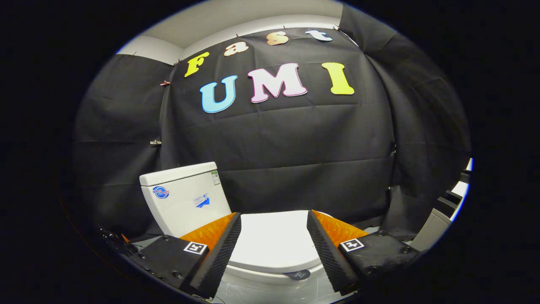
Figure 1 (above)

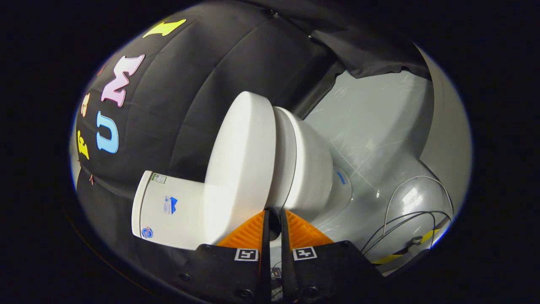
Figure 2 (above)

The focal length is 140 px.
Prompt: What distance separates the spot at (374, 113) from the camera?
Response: 43.0 cm.

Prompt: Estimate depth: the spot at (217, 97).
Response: 56.0 cm.

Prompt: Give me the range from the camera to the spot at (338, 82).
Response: 64.3 cm.

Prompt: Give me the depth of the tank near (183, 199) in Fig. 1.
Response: 38.4 cm.

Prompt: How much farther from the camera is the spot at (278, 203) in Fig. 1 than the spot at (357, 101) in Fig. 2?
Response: 31.1 cm.

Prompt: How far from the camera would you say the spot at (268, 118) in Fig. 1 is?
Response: 79.4 cm.

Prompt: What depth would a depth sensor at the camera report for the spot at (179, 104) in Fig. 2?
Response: 50.3 cm.

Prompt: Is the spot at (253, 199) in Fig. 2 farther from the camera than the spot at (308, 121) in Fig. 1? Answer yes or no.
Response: No.

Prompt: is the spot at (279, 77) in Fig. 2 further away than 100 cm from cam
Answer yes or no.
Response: No.

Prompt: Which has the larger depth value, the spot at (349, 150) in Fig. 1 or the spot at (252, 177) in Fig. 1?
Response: The spot at (252, 177) in Fig. 1.

